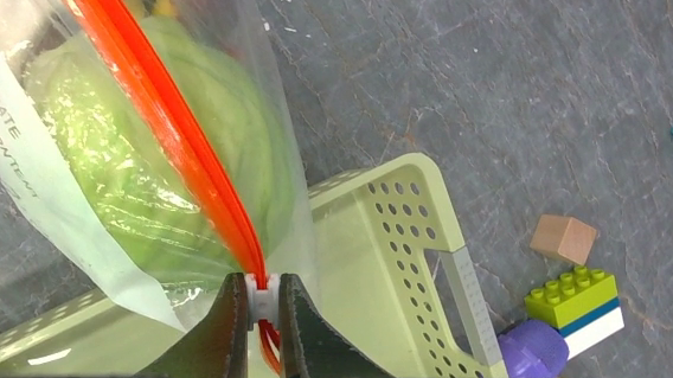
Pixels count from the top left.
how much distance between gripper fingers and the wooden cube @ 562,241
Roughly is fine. about 328 millimeters
